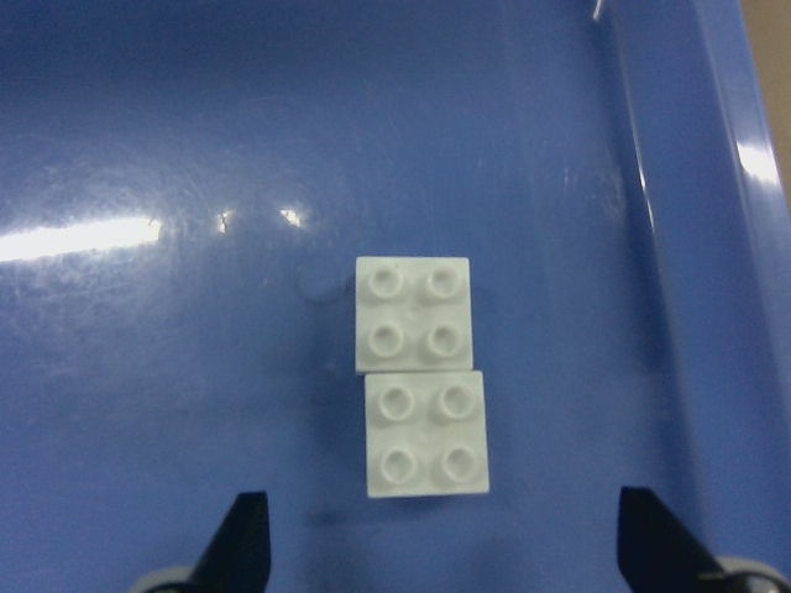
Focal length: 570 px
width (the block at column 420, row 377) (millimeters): 31
